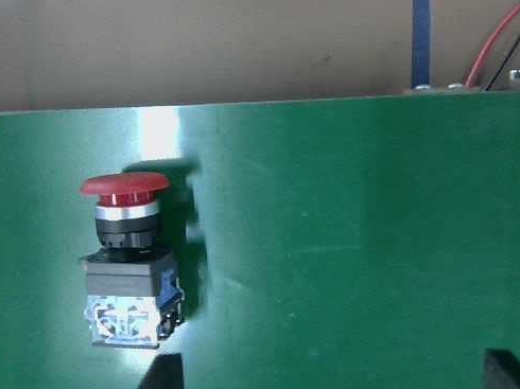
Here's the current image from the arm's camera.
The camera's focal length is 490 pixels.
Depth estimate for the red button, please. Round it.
9 in.
